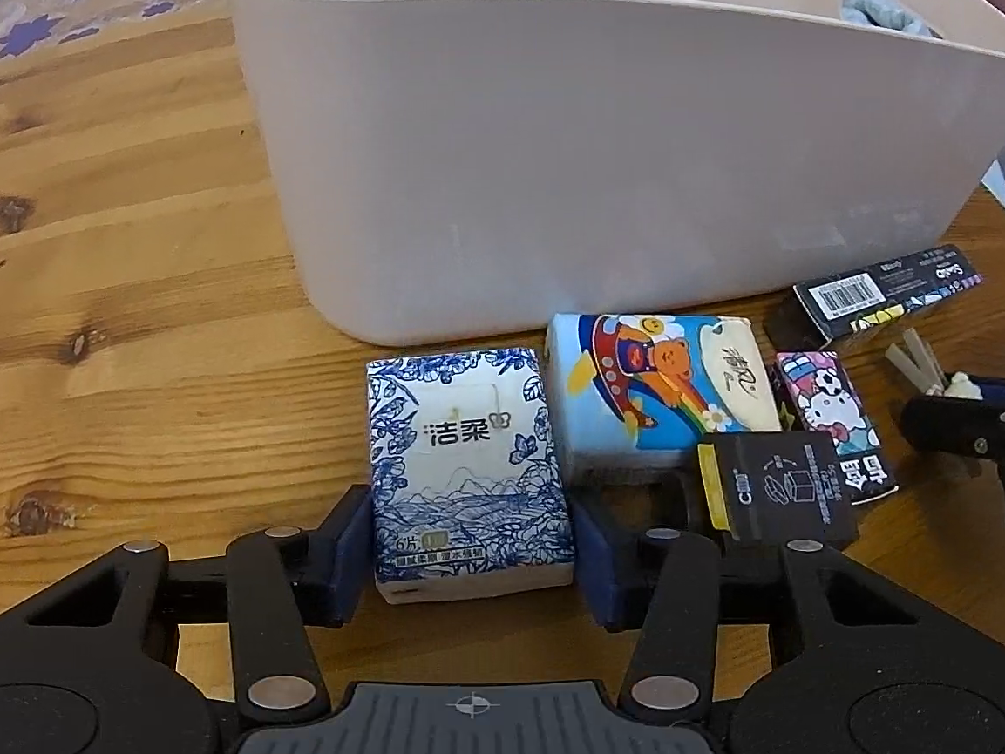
Input: After the wrist spins the camera 360 degrees about its viewing axis, where does the cartoon bear tissue pack seen at (659,387) appear, right or left?
(A) left
(B) right
Output: B
Input: Cropping away the half of the image without the Hello Kitty pack seen at (828,412), which half would be kept, left or right?
(A) left
(B) right
Output: B
Input: Leave the rightmost of the two items and take the other. Which one gets taken, the cartoon bear tissue pack seen at (659,387) or the blue-and-white tissue pack seen at (467,467)?
(A) the cartoon bear tissue pack
(B) the blue-and-white tissue pack
Output: B
Input: If the camera had to face away from the small black box seen at (773,492), which way would it rotate, left or right?
(A) left
(B) right
Output: A
